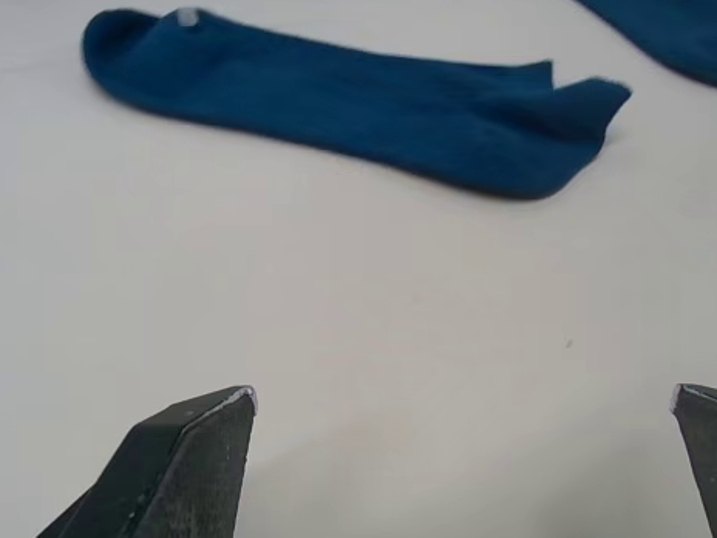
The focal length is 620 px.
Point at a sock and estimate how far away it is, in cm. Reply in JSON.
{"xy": [493, 130], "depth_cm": 22.7}
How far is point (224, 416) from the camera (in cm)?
8.6
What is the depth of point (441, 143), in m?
0.222
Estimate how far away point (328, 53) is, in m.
0.266
